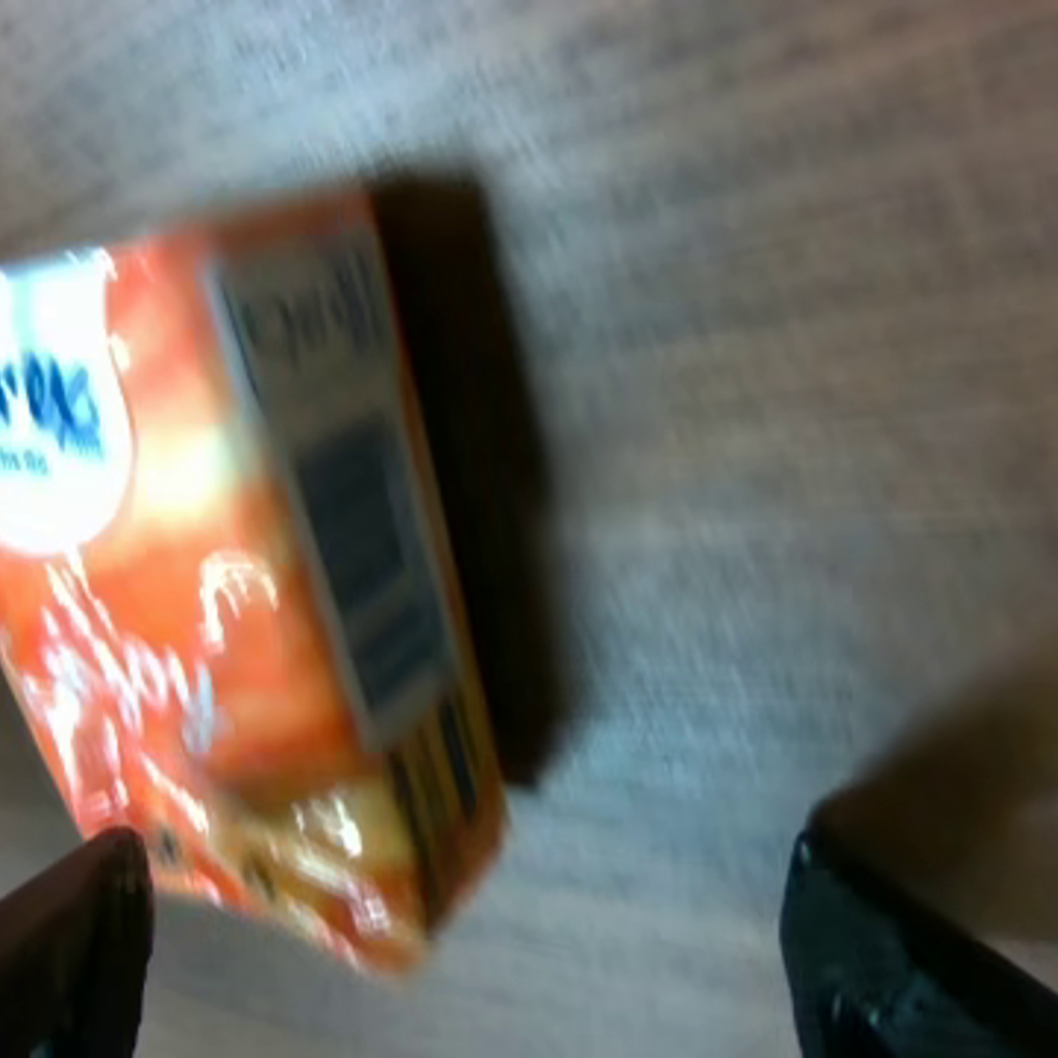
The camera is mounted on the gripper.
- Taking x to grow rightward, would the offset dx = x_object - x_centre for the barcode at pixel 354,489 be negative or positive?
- Negative.
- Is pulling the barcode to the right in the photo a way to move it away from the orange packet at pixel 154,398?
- Yes.
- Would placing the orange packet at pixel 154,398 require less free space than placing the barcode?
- No.
